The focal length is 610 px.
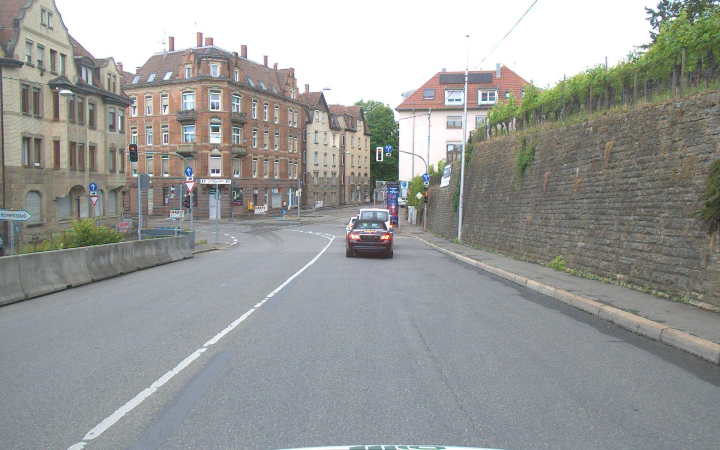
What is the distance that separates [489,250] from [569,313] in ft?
50.1

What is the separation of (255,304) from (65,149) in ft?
126

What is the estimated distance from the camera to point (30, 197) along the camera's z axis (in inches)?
1597

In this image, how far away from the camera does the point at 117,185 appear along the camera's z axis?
51.8 m

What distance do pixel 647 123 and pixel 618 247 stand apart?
2575mm

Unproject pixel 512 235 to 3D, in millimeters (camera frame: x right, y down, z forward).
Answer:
(5373, 489, 22177)

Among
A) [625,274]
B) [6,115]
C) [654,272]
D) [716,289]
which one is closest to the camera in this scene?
[716,289]

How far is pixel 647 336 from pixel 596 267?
19.2 ft

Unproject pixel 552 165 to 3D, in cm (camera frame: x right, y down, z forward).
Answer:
(582, -167, 1891)

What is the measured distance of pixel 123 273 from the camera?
1642 cm

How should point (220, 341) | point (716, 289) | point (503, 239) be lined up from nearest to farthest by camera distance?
point (220, 341) < point (716, 289) < point (503, 239)

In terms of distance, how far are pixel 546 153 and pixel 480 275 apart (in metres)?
5.30

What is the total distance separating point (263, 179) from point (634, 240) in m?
70.1

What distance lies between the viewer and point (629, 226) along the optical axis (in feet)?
41.7

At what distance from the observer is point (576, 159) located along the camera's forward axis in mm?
16821

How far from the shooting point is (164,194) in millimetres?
74287

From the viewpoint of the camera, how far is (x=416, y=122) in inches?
2833

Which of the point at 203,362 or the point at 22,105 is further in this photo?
the point at 22,105

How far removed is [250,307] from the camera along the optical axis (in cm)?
994

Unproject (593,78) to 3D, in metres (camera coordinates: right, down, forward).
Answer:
(7.18, -4.29, 19.05)

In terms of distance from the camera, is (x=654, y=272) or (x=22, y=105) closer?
(x=654, y=272)

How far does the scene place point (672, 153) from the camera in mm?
11590

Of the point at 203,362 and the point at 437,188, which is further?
the point at 437,188
